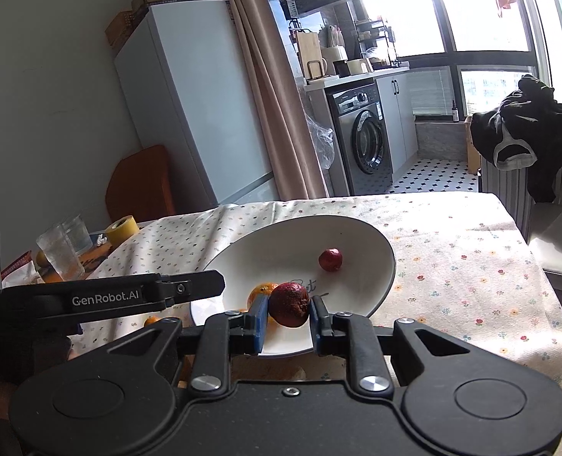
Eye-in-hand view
1. is the spot at (446, 317) further away than 47 cm from cam
no
2. Is the spot at (59, 235) more in the foreground than the spot at (403, 93)?
yes
3. How far off is the spot at (339, 337) from whoever took this picture in cm?
9.0 cm
4. Depth estimate for the spot at (88, 142), please. I need it in cm.
111.2 cm
